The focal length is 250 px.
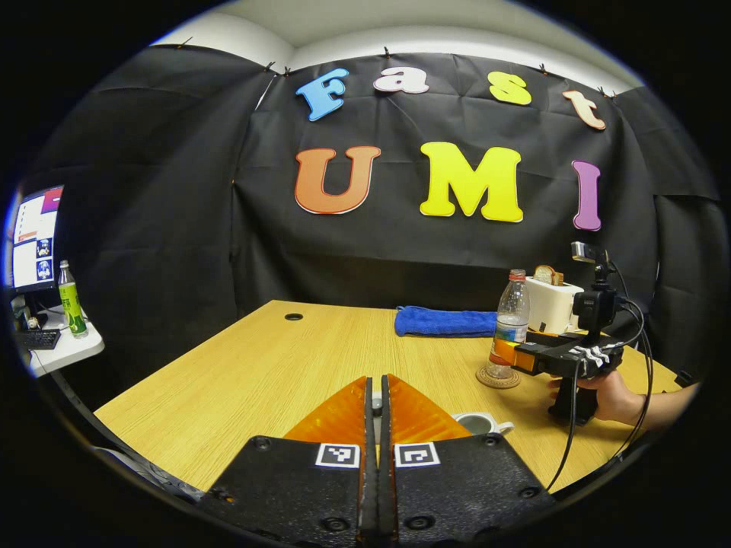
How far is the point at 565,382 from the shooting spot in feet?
0.66

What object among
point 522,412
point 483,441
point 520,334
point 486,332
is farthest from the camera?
point 486,332

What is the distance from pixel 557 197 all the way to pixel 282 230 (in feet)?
3.15

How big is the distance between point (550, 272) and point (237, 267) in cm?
102.5

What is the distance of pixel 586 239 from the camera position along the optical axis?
1.883 ft

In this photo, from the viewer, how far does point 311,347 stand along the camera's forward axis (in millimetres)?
474

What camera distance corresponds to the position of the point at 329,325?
607mm

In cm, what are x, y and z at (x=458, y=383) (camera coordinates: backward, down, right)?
(-35.0, 21.1, 15.4)

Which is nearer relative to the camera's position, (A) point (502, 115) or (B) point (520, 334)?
(B) point (520, 334)

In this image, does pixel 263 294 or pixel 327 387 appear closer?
pixel 327 387

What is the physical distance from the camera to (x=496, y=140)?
63.7cm

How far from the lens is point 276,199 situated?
0.79 m

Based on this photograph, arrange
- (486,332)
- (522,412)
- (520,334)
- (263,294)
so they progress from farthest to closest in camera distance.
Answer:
1. (263,294)
2. (486,332)
3. (520,334)
4. (522,412)

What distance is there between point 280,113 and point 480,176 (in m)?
0.85

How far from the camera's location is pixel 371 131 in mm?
745

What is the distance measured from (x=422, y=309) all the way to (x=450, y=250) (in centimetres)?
22.0

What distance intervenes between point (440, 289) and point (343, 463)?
0.70 metres

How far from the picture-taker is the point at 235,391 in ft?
0.94

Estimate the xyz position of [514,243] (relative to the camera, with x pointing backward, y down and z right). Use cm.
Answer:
(-65.3, -11.0, 46.2)

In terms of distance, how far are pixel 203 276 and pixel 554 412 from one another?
0.97 m

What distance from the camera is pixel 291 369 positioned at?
0.38 metres

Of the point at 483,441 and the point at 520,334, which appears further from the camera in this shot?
the point at 520,334

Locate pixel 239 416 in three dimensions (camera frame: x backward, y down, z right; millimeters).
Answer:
(-234, 208, -169)
